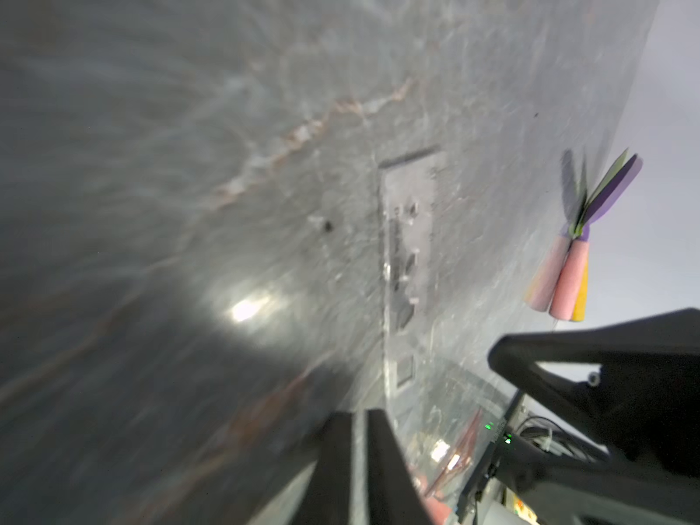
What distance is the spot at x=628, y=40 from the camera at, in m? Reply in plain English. The camera is separated from the spot at x=628, y=40 by 0.259 metres.
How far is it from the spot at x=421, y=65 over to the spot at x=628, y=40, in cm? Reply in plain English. Between the spot at x=421, y=65 and the spot at x=628, y=40, the distance is 32.9 centimetres.
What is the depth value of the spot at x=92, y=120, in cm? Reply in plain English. The spot at x=92, y=120 appears at a camera distance of 3.4 centimetres.
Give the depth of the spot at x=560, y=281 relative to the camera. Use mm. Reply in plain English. Looking through the camera, the spot at x=560, y=281 is about 383 millimetres away.
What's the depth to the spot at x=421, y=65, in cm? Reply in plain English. The distance from the camera to the spot at x=421, y=65 is 7.3 centimetres.
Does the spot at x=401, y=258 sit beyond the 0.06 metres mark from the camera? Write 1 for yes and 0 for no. 1
